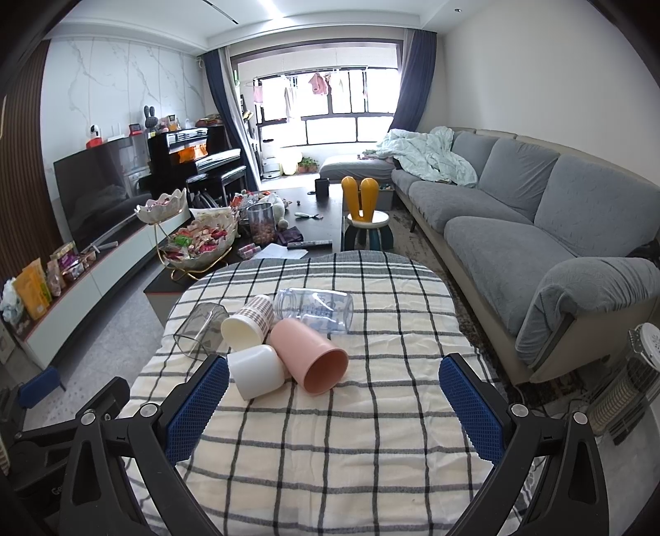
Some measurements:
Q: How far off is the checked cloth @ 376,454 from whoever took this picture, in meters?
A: 0.242m from the camera.
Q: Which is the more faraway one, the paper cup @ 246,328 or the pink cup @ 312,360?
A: I think the paper cup.
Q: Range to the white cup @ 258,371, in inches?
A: The depth is 11.7in.
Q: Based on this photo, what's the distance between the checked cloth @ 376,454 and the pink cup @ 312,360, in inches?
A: It's about 5.5in.
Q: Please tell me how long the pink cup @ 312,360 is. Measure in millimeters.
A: Approximately 117mm.
